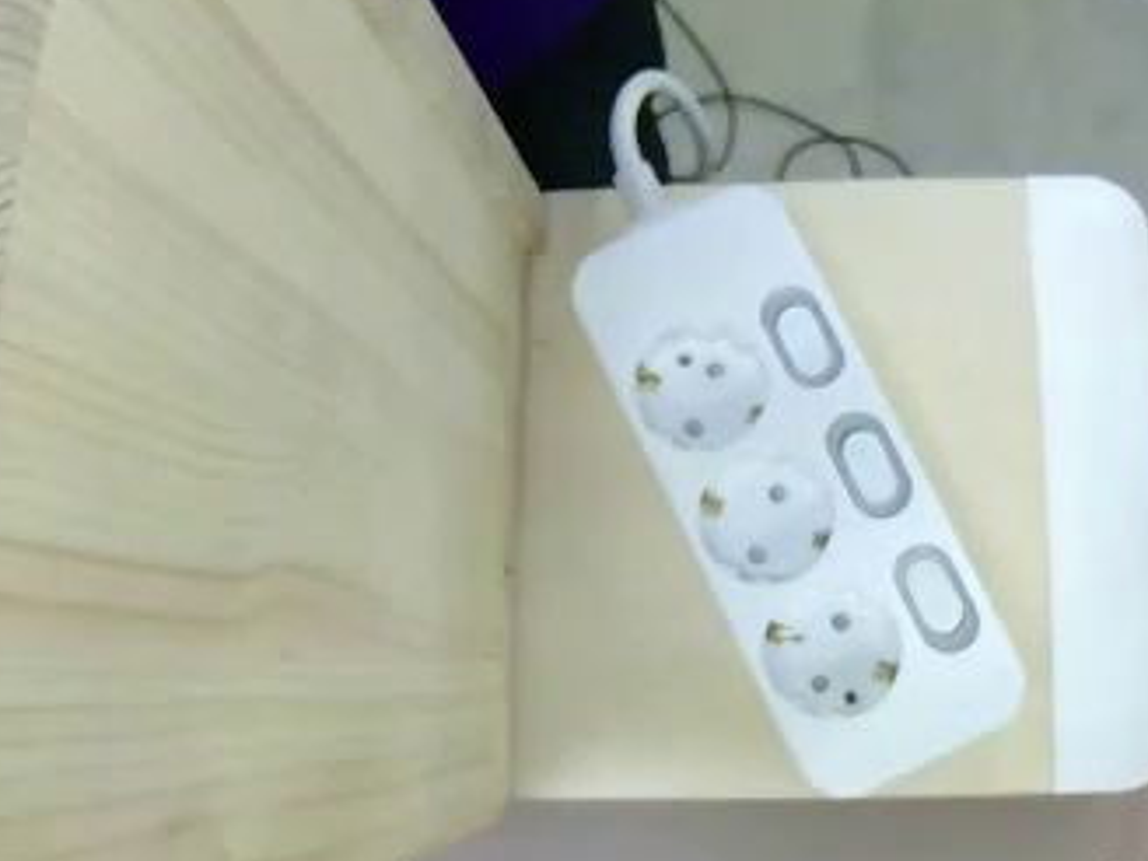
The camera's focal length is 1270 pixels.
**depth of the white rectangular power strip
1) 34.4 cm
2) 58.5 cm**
1)

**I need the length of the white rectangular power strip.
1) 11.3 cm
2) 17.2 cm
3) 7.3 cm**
2)

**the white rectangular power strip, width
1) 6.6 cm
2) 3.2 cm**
1)

